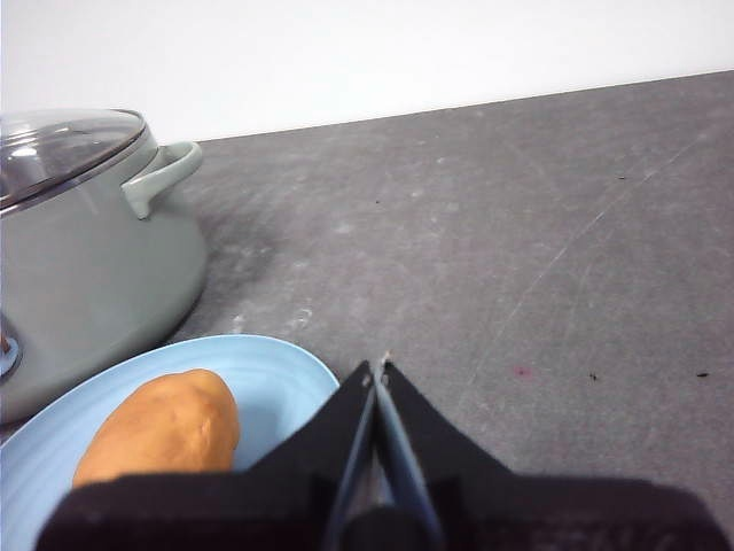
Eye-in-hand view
Which is the far one, point [133, 424] or point [196, 84]? Point [196, 84].
Need depth of point [471, 125] from the camera. (in metres) 0.648 m.
Is it point [576, 356] or point [338, 111] that's farther from the camera? Point [338, 111].
Compute the norm of the vector from point [197, 99] to point [196, 84]. (in metres) 0.023 m.
If I'm looking through this camera, how far away is point [197, 99] in metres? 0.793 m.
What distance is point [705, 254] from the camera at in metres? 0.344 m.
